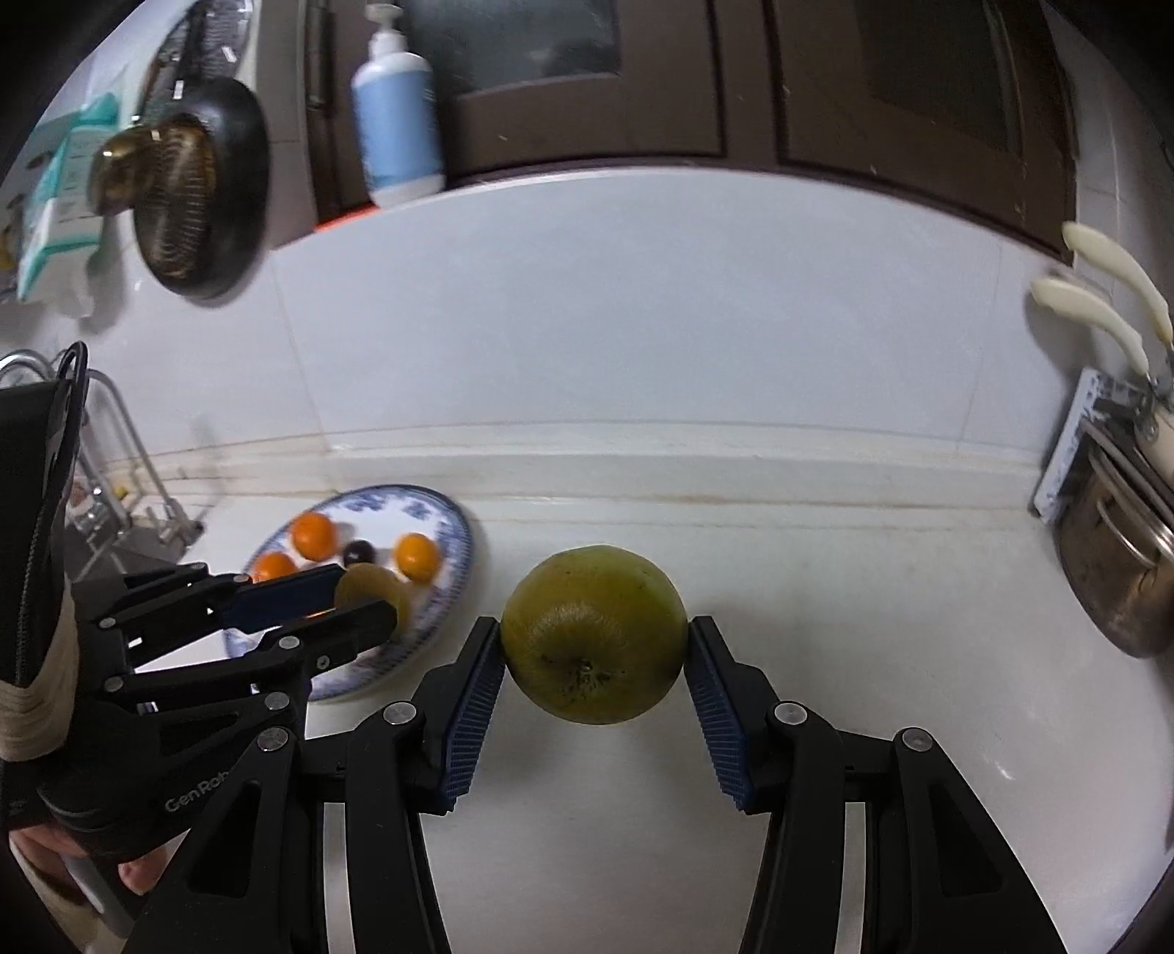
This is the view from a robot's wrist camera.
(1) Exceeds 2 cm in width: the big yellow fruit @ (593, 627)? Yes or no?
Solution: Yes
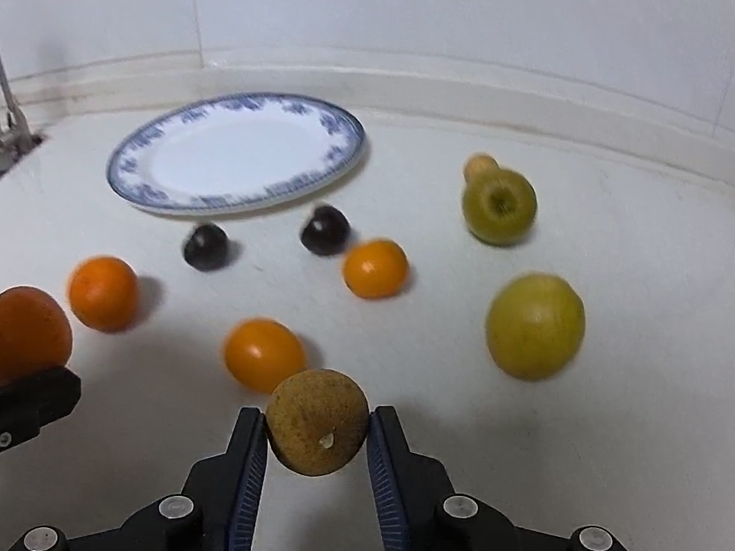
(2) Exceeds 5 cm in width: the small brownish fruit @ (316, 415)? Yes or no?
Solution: No
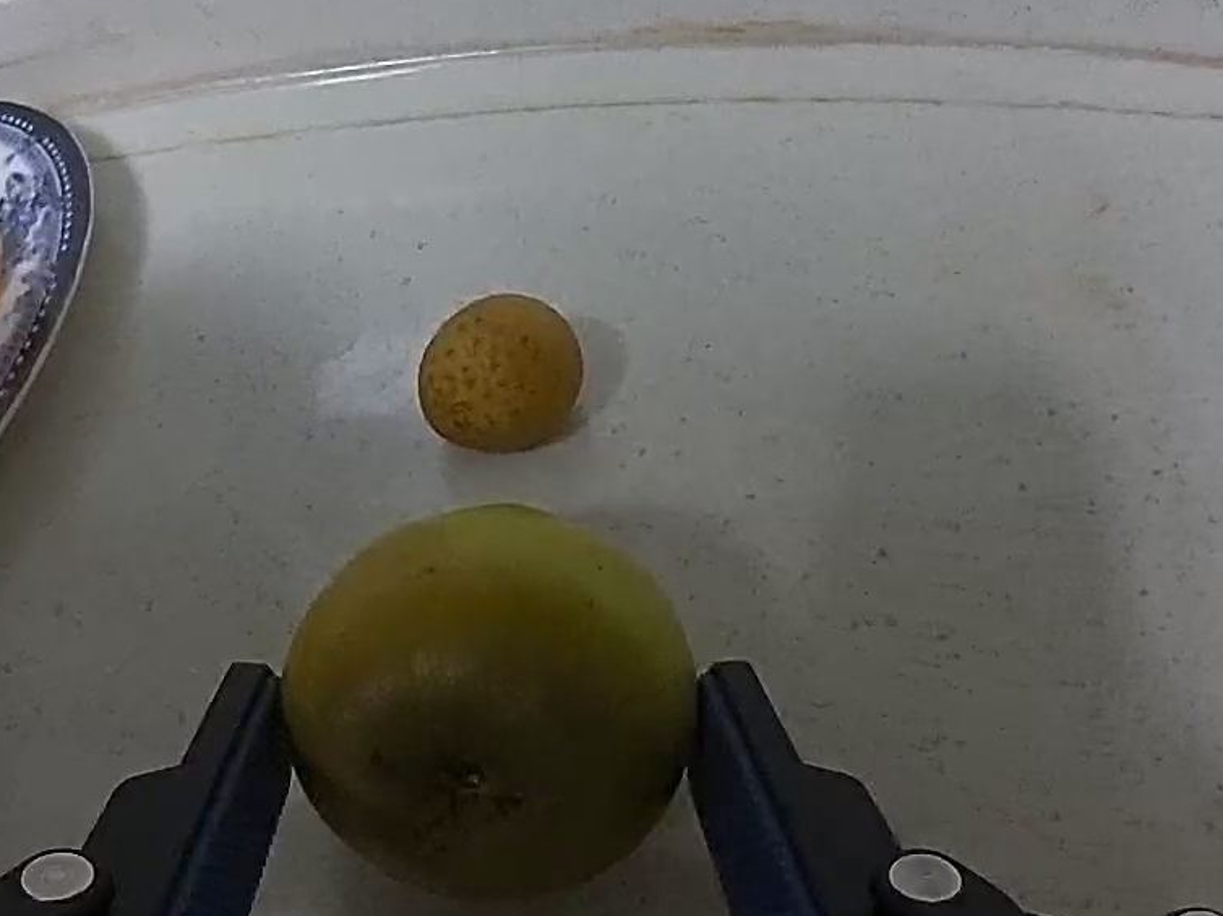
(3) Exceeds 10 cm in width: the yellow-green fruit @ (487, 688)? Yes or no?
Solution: No
